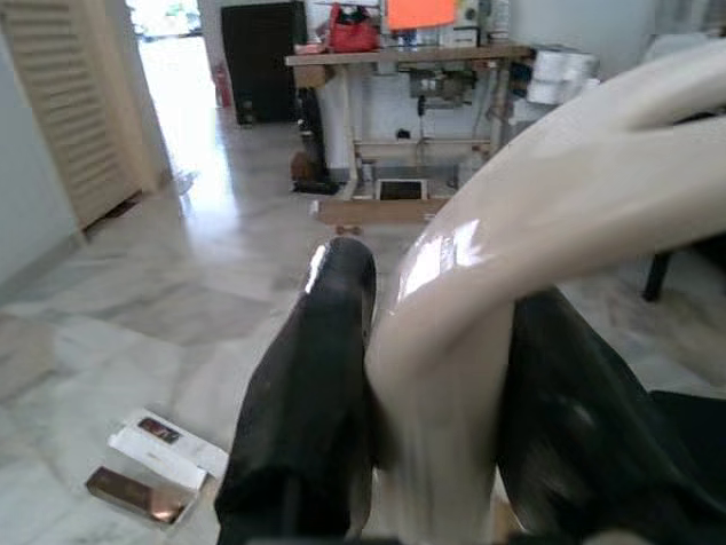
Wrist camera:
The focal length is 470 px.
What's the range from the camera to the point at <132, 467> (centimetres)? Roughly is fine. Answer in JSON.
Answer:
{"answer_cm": 102}
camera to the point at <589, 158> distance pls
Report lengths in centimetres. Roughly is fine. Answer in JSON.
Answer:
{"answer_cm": 7}
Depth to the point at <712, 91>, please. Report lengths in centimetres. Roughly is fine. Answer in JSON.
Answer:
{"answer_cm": 6}
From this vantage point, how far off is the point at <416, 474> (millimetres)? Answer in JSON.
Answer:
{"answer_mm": 70}
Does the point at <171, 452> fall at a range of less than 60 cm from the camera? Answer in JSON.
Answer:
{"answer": false}
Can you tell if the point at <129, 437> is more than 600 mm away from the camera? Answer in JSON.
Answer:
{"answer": true}
